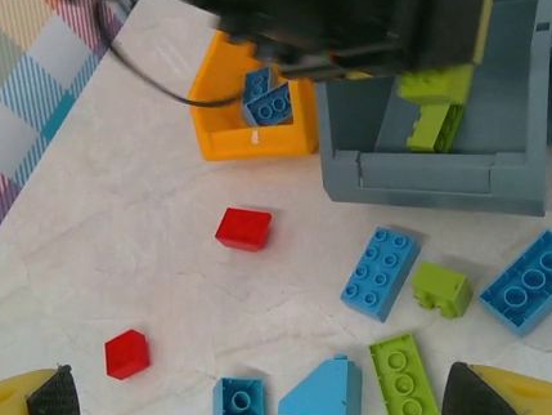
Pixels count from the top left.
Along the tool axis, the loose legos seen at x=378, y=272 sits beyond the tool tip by 237 mm.
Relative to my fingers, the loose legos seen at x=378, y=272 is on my right.
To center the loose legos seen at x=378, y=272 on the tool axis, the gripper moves 89 mm to the right and 133 mm down.
